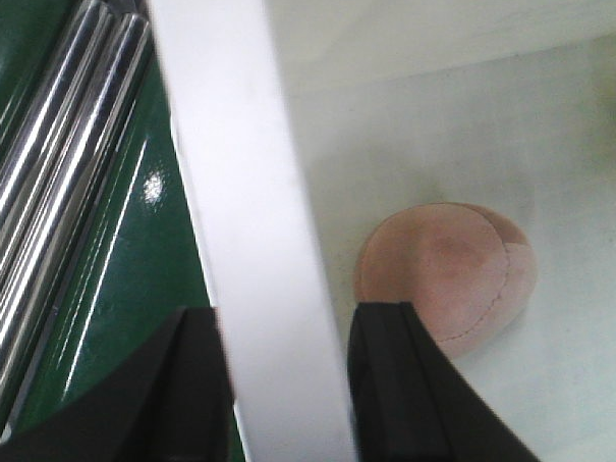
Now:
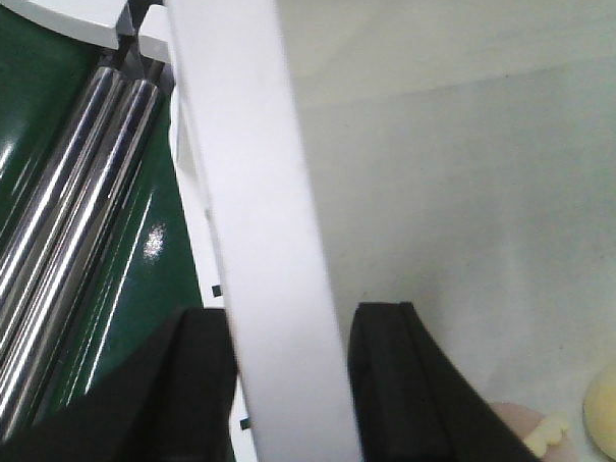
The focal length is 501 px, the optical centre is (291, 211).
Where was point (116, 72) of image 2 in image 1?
[103, 5]
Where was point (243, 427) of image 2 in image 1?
hidden
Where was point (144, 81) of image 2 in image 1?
[134, 15]
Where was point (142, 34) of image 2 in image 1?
out of view
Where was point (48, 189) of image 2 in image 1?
[30, 137]
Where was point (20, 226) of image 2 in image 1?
[1, 178]
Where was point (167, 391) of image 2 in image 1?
on the gripper
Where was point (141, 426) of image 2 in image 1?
on the gripper
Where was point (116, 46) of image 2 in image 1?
out of view
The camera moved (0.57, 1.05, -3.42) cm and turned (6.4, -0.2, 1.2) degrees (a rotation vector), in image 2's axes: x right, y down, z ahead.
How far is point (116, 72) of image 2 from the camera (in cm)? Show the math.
Same point in image 1: (103, 5)
Lens distortion: small
Without the rotation = (103, 5) rotated by (-6.4, 0.2, -1.2) degrees = (108, 72)
Disparity in x = 108 - 116 = -8 px, too small to triangulate
Depth by eye ≈ 52.3 cm
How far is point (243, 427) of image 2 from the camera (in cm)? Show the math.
Same point in image 1: hidden, so can't triangulate
Depth by eye ≈ 31.6 cm
